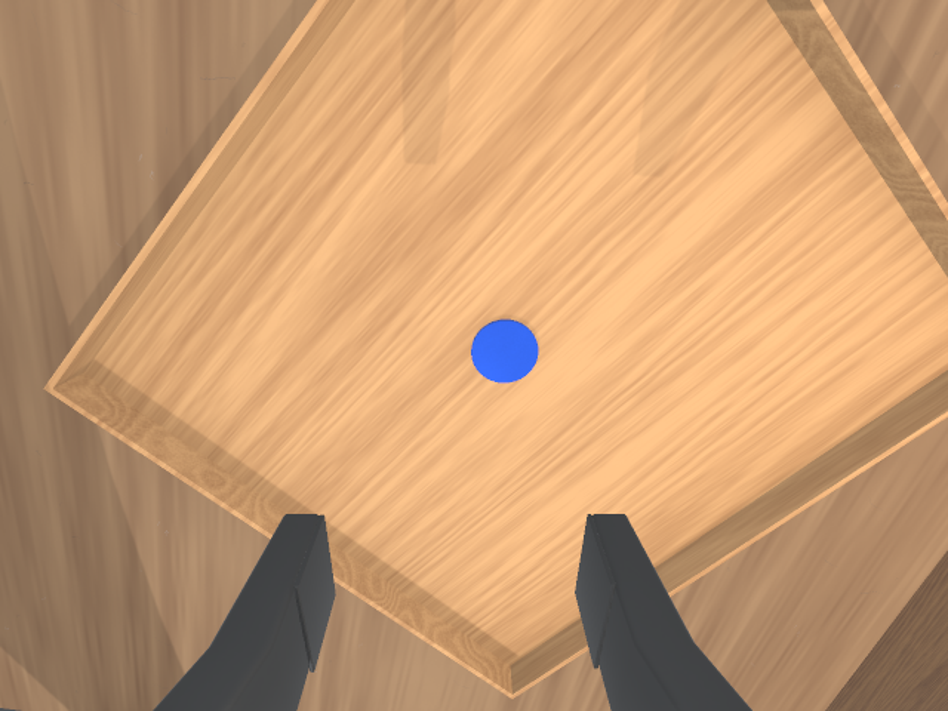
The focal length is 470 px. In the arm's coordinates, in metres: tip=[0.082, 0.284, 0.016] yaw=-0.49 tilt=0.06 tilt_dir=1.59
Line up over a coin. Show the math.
Coin: at (504, 351)
Spot straight below the gripper: (464, 380)
Error right in the picture ≈ 0.014 m
Error up in the picture ≈ 0.013 m
Picture right, in the arm's axes = (cos(yaw), sin(yaw)) = (cos(-0.49), sin(-0.49)) = (0.882, -0.471)
Picture up, in the arm's axes = (-sin(yaw), cos(yaw)) = (0.471, 0.882)
Move = error right × picture right + error up × picture up = 0.014 × (0.882, -0.471) + 0.013 × (0.471, 0.882) = (0.018, 0.005) m
Goal = tip + move = (0.082, 0.284) + (0.018, 0.005) = (0.100, 0.289) m
Length of the move = √(0.018² + 0.005²) = 0.019 m
Lined up before moving (within 0.02 m)? 0.019 < 0.02, so yes
